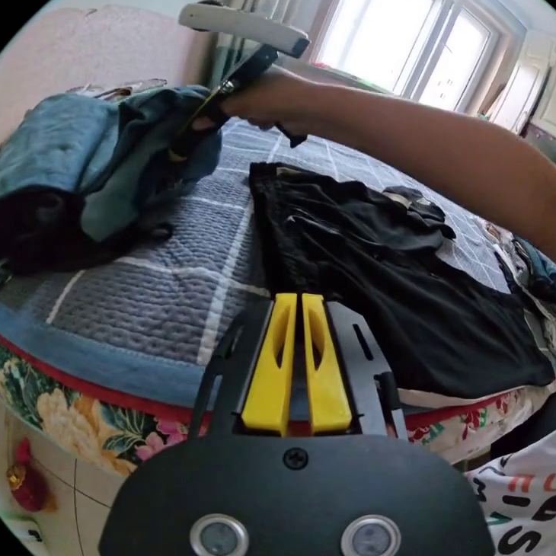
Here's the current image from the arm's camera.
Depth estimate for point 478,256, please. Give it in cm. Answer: Roughly 59.9 cm.
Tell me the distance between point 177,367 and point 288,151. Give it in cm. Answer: They're about 69.0 cm apart.
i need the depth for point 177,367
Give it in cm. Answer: It's roughly 17.4 cm from the lens.
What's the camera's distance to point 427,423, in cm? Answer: Somewhere near 18.8 cm.
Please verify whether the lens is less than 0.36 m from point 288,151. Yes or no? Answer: No.
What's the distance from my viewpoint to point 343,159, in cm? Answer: Maybe 75.8 cm.
